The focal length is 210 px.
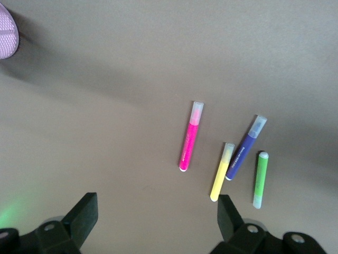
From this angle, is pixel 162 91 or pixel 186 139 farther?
pixel 186 139

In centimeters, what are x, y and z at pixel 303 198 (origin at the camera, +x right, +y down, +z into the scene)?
(26.6, 13.8, 40.6)

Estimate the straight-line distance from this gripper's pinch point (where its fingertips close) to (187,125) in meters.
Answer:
0.192

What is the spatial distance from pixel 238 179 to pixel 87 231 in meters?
0.319

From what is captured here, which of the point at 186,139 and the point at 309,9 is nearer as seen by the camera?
the point at 309,9

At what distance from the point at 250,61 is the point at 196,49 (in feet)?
0.257

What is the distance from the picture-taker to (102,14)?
26.5 centimetres

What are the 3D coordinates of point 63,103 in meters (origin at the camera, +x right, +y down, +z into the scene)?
(-0.172, -0.042, 0.328)

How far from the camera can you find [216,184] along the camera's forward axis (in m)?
0.387

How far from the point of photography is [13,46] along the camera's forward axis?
27.7cm

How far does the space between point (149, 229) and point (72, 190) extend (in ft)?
0.635

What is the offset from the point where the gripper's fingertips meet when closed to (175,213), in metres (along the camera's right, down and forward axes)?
(0.020, 0.118, 0.277)

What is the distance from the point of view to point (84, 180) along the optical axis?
1.336 feet

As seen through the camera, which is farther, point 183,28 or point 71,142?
point 71,142

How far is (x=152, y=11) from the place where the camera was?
261 millimetres

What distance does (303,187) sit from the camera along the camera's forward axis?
0.392 m

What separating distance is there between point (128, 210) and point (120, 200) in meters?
0.034

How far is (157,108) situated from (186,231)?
0.309 m

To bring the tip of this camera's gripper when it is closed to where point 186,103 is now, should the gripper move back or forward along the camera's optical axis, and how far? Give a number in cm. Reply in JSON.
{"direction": "forward", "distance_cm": 15.6}

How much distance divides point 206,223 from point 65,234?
1.334ft

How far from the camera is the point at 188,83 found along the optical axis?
0.305 m

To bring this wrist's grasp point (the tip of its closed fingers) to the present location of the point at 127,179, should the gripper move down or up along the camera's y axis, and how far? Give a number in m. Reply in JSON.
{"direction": "down", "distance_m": 0.037}

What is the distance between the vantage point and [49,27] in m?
0.275

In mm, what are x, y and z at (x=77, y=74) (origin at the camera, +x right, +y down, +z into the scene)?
(-139, -81, 305)

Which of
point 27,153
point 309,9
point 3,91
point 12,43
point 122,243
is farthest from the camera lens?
point 122,243

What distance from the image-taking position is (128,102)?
324 mm

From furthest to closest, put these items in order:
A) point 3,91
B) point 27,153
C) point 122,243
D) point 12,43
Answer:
point 122,243 → point 27,153 → point 3,91 → point 12,43
